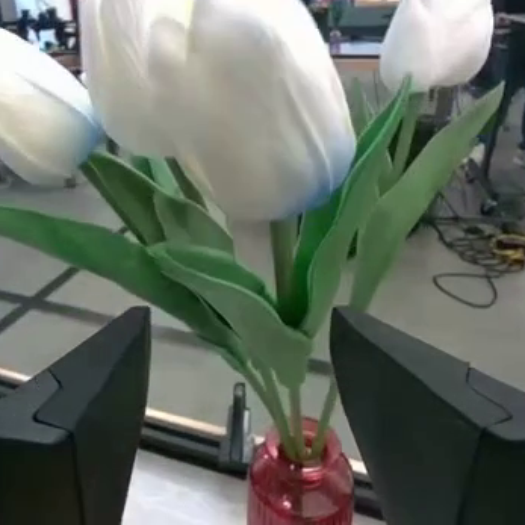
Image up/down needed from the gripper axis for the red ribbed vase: down
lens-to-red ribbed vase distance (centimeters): 21.2
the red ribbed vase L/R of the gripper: right
